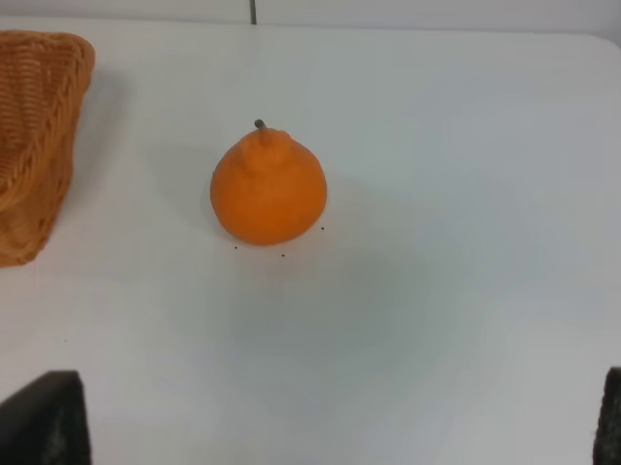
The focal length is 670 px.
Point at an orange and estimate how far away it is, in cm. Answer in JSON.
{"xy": [268, 184], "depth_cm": 45.0}
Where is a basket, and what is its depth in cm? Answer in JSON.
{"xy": [26, 78], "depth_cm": 52.1}
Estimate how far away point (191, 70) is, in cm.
64.5
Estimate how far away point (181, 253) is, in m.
0.495
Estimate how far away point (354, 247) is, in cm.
48.8
